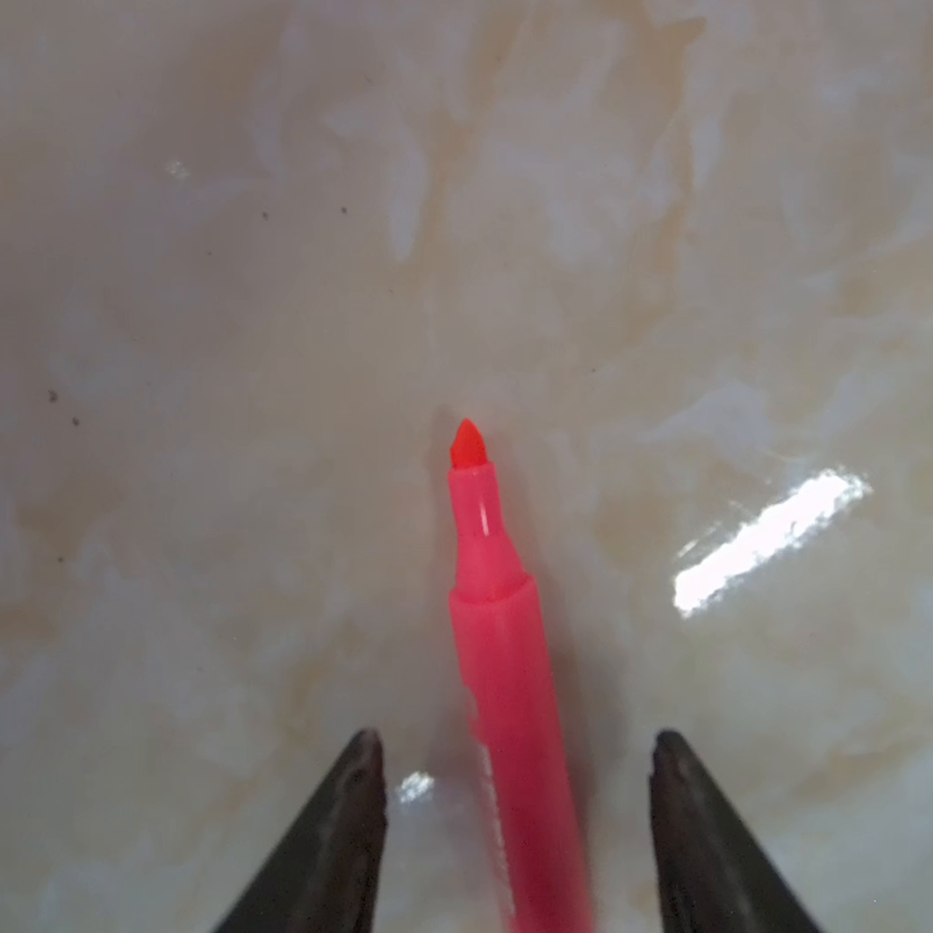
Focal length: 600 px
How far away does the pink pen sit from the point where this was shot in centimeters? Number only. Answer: 10
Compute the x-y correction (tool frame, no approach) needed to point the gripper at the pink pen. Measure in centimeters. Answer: left by 0, then up by 2
